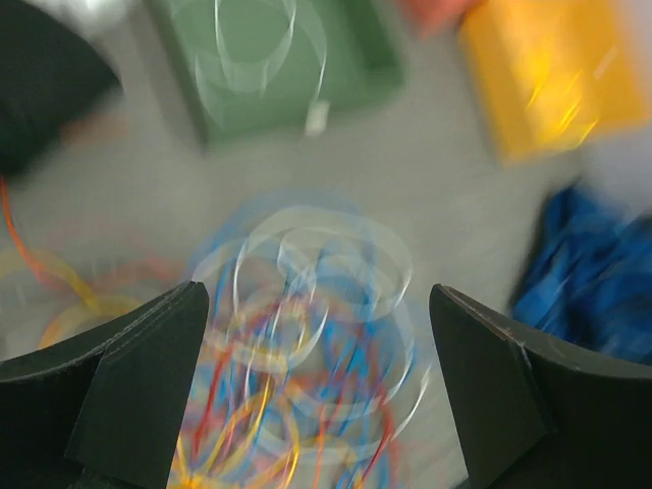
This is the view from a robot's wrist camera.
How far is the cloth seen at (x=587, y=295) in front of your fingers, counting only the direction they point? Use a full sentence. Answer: The axial distance from the jaws to the cloth seen at (x=587, y=295) is 14.6 centimetres.
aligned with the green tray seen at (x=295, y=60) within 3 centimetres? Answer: no
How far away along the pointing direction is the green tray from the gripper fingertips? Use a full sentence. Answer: The fingertips would draw level with the green tray after a forward move of 29.4 centimetres.
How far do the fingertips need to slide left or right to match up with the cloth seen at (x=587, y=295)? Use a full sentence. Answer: Compared with the fingertips, the cloth seen at (x=587, y=295) sits off to the side by 28.3 centimetres to the right.
